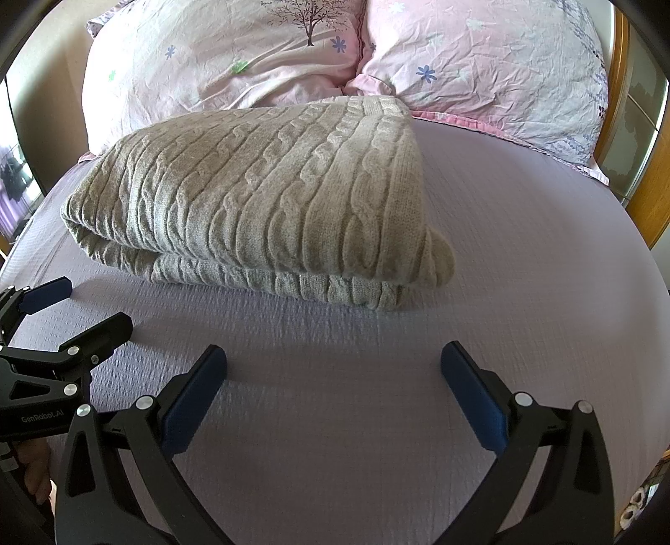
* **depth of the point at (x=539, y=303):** 12.9 centimetres.
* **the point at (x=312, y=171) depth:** 9.7 centimetres.
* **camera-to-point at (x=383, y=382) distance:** 10.7 centimetres.
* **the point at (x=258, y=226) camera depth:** 8.8 centimetres.
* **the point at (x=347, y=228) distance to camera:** 8.2 centimetres.
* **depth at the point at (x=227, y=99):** 26.9 centimetres.
